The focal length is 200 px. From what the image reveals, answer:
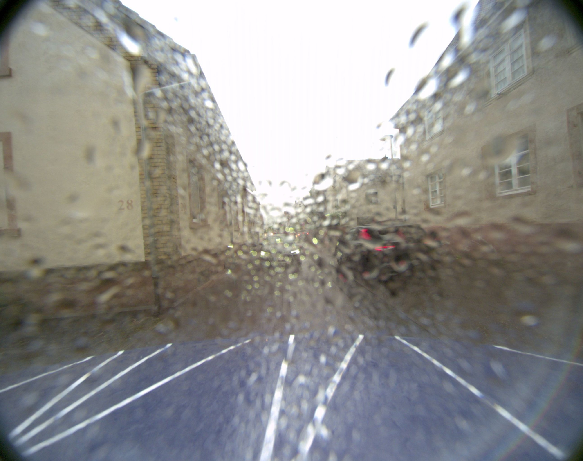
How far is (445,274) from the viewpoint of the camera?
4.42 metres

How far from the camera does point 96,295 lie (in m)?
4.03

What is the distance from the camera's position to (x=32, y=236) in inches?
157

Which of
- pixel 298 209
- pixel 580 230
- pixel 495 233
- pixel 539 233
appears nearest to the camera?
pixel 580 230

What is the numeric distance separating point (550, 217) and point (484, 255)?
1.94 m

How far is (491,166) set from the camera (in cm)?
624

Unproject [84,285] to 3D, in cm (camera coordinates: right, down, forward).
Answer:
(-410, 103, 403)

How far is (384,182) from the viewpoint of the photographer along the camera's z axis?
21690 mm

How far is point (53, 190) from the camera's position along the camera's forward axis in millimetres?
4026

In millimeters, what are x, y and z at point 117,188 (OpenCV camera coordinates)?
(-3506, -880, 4107)

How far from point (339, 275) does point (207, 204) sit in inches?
207

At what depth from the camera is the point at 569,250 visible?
4.53 metres

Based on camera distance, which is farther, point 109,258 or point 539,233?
point 539,233

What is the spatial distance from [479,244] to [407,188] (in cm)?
467

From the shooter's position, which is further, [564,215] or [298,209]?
[298,209]

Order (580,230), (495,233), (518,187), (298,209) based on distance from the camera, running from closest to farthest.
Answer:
(580,230), (518,187), (495,233), (298,209)

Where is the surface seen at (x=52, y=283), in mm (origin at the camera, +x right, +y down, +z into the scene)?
(-4593, 977, 3914)

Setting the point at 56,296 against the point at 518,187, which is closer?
the point at 56,296

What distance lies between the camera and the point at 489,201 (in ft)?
20.8

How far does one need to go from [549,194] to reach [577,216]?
28.4 inches

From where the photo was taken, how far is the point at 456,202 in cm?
755

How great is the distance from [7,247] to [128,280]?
2327 mm

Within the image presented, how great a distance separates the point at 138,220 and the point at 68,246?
4.77ft
